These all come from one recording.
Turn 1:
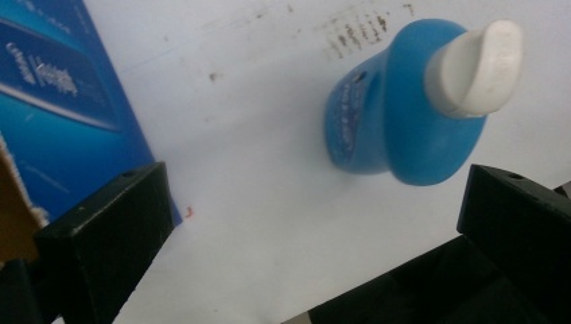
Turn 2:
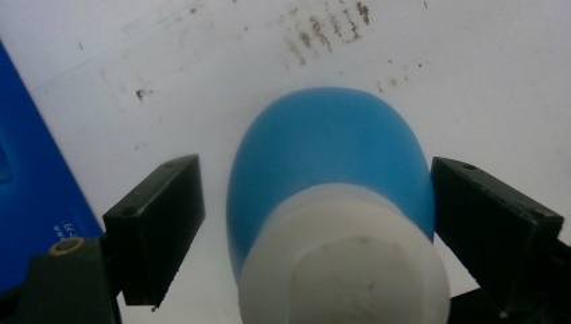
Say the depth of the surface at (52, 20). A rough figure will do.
224 millimetres
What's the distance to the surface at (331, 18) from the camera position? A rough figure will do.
211 millimetres
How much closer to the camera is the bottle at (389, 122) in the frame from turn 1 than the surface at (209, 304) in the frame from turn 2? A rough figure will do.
113 millimetres
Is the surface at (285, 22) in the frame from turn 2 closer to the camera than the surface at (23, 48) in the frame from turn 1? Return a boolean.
false
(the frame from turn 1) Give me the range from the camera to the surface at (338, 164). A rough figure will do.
282 millimetres
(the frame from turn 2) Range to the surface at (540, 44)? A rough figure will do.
206 millimetres
